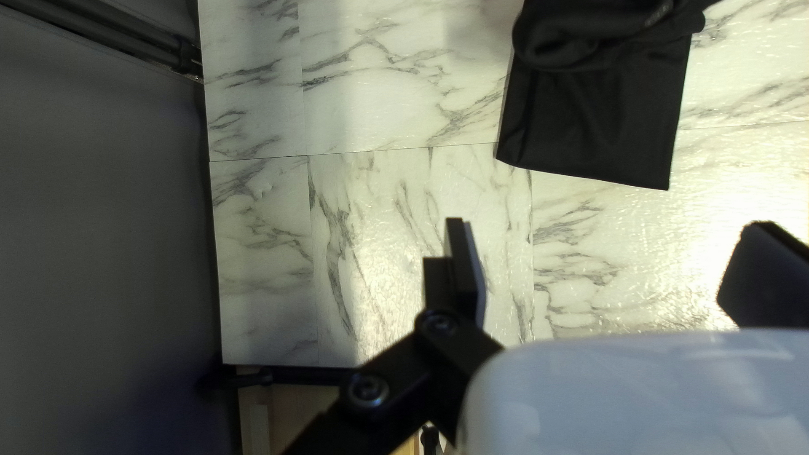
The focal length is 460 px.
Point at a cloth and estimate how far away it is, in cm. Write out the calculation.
Location: (594, 92)
Endpoints: (512, 67), (681, 93)
Size in the image = sqrt((681 - 512)**2 + (93 - 67)**2) = 171 px
True size ~ 20.1 cm
Distance from the camera = focal length * true size / size in the image = 460 * 20.1 / 171 = 54.1 cm
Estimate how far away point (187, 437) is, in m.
0.646
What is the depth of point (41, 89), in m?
0.461
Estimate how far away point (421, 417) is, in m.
0.102
